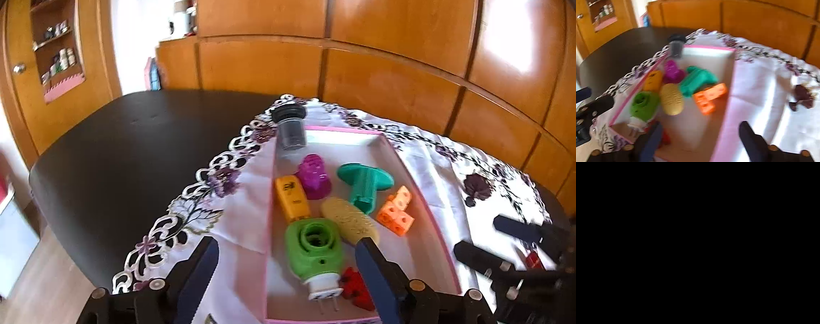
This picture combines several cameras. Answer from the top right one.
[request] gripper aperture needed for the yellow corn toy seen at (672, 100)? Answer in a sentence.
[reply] The yellow corn toy seen at (672, 100) is approximately 4.1 cm in width.
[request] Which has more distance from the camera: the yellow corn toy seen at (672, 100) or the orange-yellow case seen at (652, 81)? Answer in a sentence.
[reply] Of the orange-yellow case seen at (652, 81) and the yellow corn toy seen at (672, 100), the more remote from the camera is the orange-yellow case.
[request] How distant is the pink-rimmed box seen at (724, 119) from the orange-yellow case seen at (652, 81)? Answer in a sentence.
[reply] The Euclidean distance from the orange-yellow case seen at (652, 81) to the pink-rimmed box seen at (724, 119) measures 16.2 cm.
